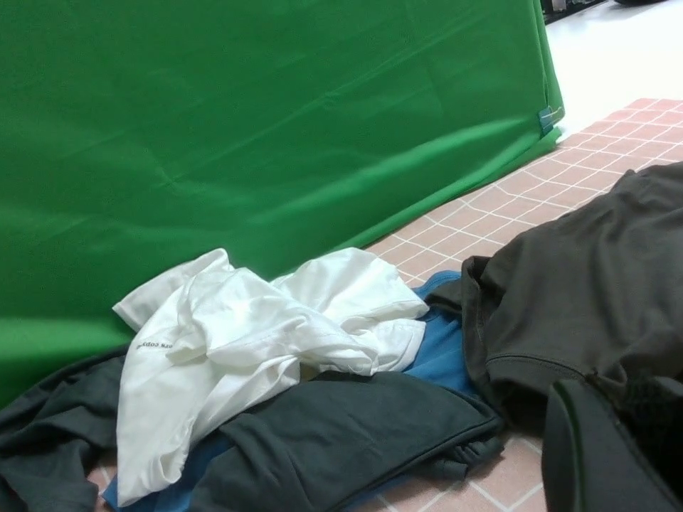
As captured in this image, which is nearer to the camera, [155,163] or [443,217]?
[155,163]

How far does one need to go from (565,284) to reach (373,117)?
0.321 meters

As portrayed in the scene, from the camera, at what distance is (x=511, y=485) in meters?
0.395

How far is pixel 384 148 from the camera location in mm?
760

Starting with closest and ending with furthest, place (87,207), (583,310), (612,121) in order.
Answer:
1. (583,310)
2. (87,207)
3. (612,121)

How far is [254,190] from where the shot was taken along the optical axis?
688mm

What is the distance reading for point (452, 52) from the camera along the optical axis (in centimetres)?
77.0

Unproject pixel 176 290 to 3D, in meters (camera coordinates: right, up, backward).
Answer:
(-0.163, -0.034, -0.644)

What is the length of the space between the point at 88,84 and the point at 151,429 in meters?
0.305

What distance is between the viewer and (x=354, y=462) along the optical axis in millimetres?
413

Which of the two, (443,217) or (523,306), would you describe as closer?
(523,306)

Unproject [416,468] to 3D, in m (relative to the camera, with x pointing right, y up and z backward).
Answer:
(0.049, -0.138, -0.414)

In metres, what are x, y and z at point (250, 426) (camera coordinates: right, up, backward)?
(-0.061, -0.114, -0.433)

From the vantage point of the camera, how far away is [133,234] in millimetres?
635

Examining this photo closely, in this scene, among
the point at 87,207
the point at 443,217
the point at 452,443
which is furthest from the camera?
the point at 443,217

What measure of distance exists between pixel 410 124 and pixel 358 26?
0.131 metres

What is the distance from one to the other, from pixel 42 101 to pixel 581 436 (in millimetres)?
574

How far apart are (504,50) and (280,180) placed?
0.343 meters

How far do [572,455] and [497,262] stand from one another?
47.2 centimetres

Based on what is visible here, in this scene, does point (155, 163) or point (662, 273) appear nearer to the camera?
point (662, 273)

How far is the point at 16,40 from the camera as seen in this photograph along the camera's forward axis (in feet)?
1.773

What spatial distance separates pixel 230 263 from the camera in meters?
0.694

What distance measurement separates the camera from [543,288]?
1.698 ft
